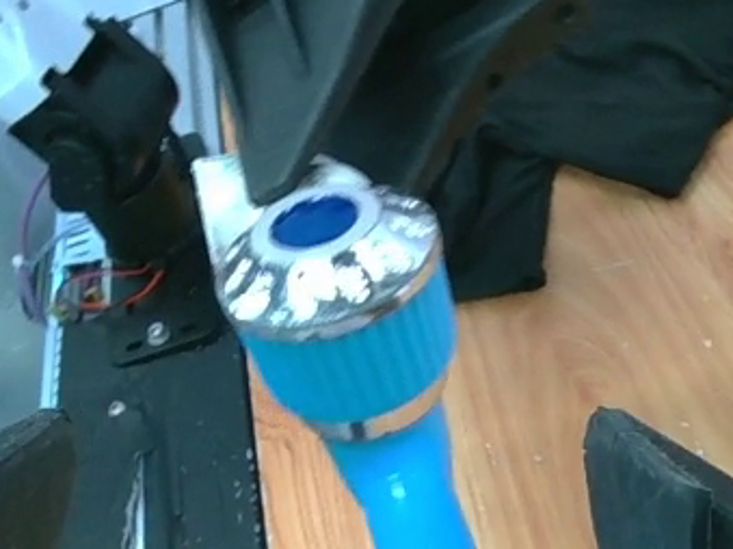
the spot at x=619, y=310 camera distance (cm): 48.3
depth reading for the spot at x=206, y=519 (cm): 47.1
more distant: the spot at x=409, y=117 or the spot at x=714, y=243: spot at x=714, y=243
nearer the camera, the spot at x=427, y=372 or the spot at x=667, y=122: spot at x=427, y=372
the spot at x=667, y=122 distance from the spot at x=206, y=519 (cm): 33.8
